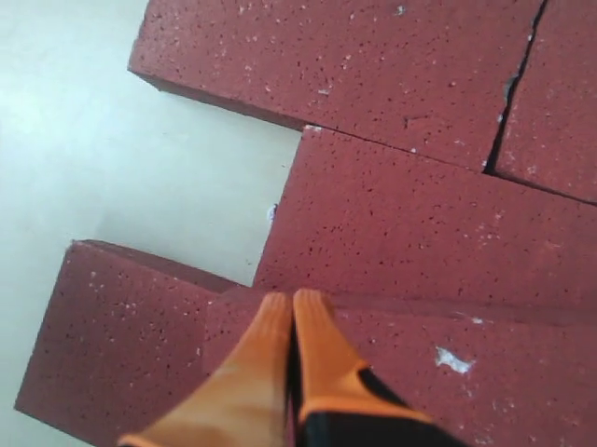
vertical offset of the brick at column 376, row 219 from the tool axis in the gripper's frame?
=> down by 1.4 inches
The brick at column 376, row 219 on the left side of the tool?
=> no
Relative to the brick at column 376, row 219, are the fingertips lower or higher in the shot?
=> lower
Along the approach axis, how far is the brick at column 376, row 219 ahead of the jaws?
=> 6.2 inches
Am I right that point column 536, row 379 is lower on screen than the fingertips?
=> yes
